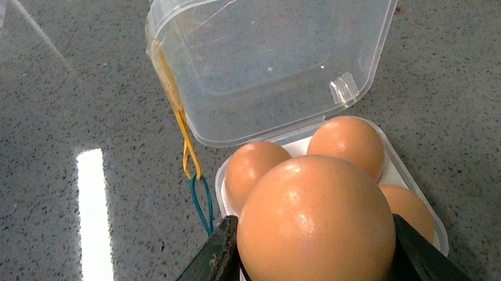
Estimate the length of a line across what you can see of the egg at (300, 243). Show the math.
Actual size ≈ 3.8 cm
Edges: (240, 258), (393, 220)
Size in pixels = √((393 - 240)² + (258 - 220)²) = 158 px
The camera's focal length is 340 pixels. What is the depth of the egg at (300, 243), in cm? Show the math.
Depth = focal length · actual size / size in pixels = 340 · 3.8 / 158 = 8.2 cm
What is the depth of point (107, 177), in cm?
23.6
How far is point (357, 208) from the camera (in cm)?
7.9
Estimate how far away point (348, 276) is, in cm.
7.5
